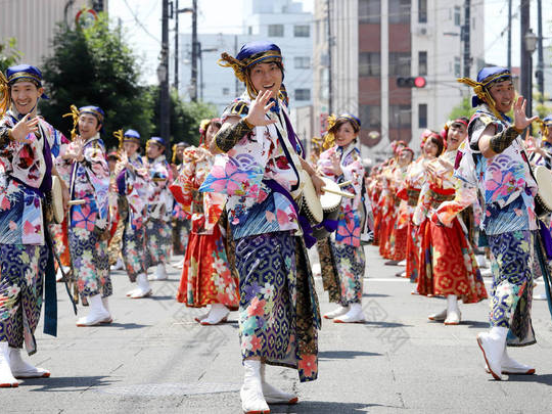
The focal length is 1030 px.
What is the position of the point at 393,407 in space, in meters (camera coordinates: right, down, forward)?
(0.62, 1.07, 5.49)

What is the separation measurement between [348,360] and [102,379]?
1.78 metres

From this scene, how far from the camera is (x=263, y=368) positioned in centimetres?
552

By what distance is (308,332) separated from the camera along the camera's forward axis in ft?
18.4

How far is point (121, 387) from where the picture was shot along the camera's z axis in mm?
6135

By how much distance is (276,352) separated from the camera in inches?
211

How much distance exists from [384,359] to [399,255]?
384 inches

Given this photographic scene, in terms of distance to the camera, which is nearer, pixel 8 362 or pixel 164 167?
pixel 8 362

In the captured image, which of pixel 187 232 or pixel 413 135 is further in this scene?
pixel 413 135

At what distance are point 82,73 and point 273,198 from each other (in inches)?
958

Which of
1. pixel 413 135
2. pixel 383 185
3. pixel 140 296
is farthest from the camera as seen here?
pixel 413 135

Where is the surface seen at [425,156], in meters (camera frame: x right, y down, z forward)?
(1.60, -0.53, 11.02)

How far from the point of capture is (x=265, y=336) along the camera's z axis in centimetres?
532

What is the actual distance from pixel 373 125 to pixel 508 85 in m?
60.2

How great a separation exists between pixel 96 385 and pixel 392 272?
10.5m

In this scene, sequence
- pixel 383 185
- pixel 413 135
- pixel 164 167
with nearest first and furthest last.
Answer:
pixel 164 167, pixel 383 185, pixel 413 135

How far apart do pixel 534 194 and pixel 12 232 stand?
3.34 metres

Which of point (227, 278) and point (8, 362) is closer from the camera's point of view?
point (8, 362)

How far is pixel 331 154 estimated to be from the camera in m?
8.19

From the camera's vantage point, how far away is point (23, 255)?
6506 millimetres

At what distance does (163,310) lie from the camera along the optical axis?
430 inches

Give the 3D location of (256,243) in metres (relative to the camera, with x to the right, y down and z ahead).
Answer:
(-0.11, 0.19, 5.44)

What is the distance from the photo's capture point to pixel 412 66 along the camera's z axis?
66.2m
